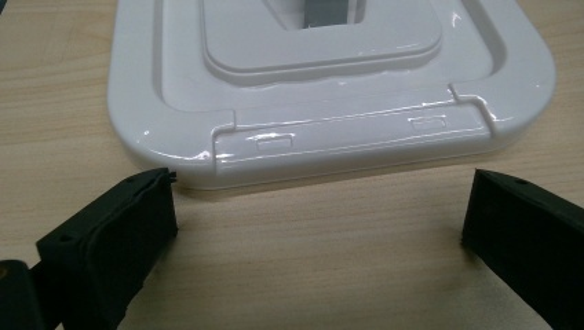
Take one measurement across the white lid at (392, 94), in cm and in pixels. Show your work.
Actual size: about 16.4 cm
Edges: (108, 94), (551, 94)
Apparent size = 551 - 108 = 443 px
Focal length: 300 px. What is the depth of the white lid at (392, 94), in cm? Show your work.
Depth = focal length * actual size / apparent size = 300 * 16.4 / 443 = 11.1 cm
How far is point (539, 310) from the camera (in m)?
0.068
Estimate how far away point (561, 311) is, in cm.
6.3
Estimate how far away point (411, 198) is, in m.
0.106
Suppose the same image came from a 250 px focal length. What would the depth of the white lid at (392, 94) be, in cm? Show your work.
Depth = focal length * actual size / apparent size = 250 * 16.4 / 443 = 9.3 cm
